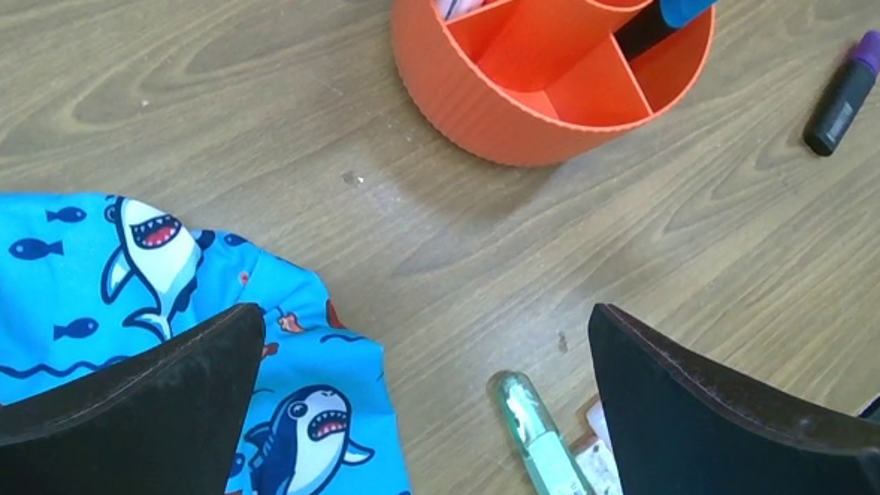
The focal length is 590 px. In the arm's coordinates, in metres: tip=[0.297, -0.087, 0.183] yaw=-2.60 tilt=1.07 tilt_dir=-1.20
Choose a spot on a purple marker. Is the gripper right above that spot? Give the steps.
Purple marker: pixel (858, 72)
Spot straight below the gripper: (354, 329)
Error right in the picture ≈ 0.361 m
Error up in the picture ≈ 0.187 m
Picture right, in the arm's axes = (cos(yaw), sin(yaw)) = (cos(-2.60), sin(-2.60)) = (-0.857, -0.516)
Picture up, in the arm's axes = (-sin(yaw), cos(yaw)) = (0.516, -0.857)
Move = error right × picture right + error up × picture up = 0.361 × (-0.857, -0.516) + 0.187 × (0.516, -0.857) = (-0.213, -0.347) m
Target = tip + move = (0.297, -0.087) + (-0.213, -0.347) = (0.084, -0.434) m
Length of the move = √((-0.213)² + (-0.347)²) = 0.407 m
Lined up (within 0.02 m)? 0.407 ≥ 0.02, so no
